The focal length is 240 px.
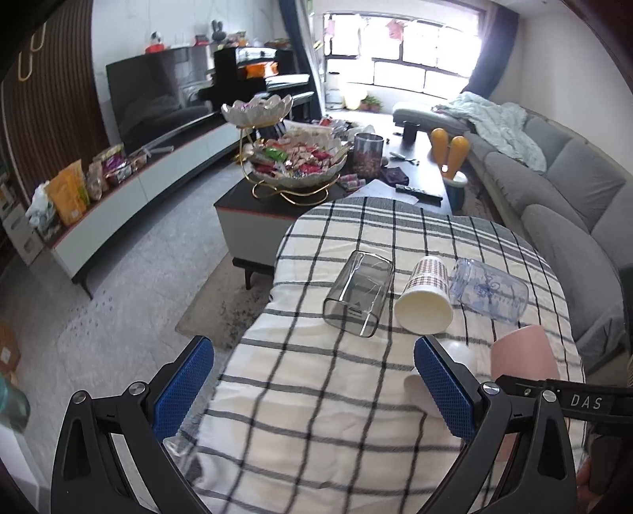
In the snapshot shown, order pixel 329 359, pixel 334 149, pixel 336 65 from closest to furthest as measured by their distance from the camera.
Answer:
pixel 329 359 < pixel 334 149 < pixel 336 65

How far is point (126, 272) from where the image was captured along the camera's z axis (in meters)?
1.040

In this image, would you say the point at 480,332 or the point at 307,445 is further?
the point at 480,332

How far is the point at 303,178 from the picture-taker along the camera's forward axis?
56.9 centimetres

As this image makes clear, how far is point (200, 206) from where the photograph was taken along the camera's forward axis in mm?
1436

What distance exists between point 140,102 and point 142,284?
1.264m

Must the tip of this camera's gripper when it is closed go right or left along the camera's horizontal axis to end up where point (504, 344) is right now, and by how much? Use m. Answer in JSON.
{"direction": "right", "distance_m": 0.158}

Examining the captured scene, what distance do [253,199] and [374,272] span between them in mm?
508

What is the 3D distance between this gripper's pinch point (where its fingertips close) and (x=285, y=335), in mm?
170

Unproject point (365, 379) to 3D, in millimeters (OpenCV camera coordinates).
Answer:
(58, 124, 249)

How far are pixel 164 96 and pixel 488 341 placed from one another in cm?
220.9

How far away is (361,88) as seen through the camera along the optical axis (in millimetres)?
3502

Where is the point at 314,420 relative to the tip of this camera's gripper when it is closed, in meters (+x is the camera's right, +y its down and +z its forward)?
(0.000, 0.124, 0.088)

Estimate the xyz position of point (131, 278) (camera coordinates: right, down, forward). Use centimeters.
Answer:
(-95.0, 5.3, 100.9)

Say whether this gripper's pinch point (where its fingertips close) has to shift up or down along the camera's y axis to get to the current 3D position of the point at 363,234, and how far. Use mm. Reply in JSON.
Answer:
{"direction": "up", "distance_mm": 95}

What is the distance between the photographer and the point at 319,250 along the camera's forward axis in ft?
1.283

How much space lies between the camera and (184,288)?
0.973 m

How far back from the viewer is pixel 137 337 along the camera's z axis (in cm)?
79.0

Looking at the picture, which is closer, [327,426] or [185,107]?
[327,426]

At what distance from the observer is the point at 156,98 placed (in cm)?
117.2

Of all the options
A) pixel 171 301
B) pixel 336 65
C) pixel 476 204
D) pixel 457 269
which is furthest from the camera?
pixel 336 65

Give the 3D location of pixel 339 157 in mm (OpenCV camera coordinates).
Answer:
(71, -313, 636)

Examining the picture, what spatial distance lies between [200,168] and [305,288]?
1.663 meters

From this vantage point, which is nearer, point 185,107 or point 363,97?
point 185,107

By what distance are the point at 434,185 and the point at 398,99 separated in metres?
4.045

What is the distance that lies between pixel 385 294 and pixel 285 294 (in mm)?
137

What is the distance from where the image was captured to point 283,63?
2.351 m
